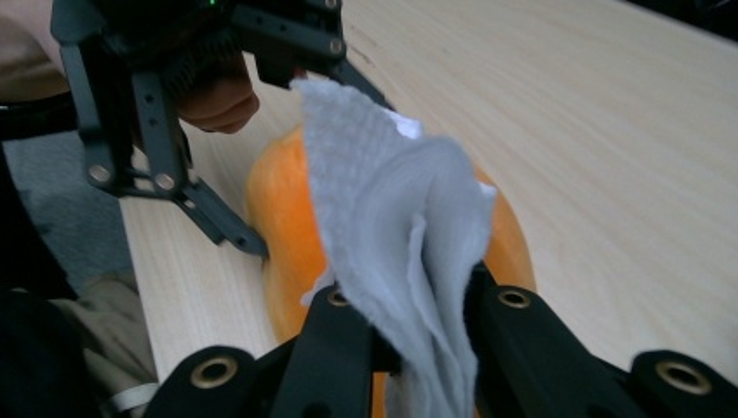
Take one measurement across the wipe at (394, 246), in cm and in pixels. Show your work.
Real size ≈ 3.3 cm
Opposite edges: (326, 254), (488, 236)
Size in pixels = √((488 - 326)² + (254 - 236)²) = 163 px
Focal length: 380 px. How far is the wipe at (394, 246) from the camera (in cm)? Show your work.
Depth = focal length · real size / size in pixels = 380 · 3.3 / 163 = 7.7 cm
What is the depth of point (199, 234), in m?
0.266
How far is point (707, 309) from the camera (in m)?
0.217
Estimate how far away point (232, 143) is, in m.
0.328
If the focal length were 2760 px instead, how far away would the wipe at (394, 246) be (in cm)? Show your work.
Depth = focal length · real size / size in pixels = 2760 · 3.3 / 163 = 55.9 cm
